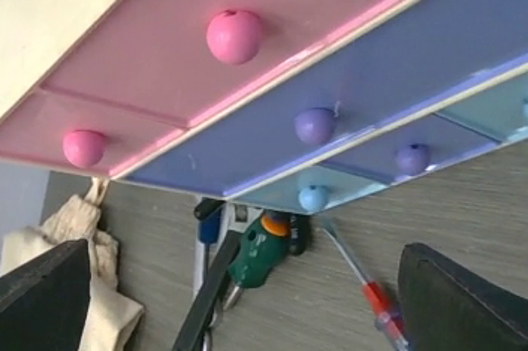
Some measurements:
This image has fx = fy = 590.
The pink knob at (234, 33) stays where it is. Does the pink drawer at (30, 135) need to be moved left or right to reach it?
right
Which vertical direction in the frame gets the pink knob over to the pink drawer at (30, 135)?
down
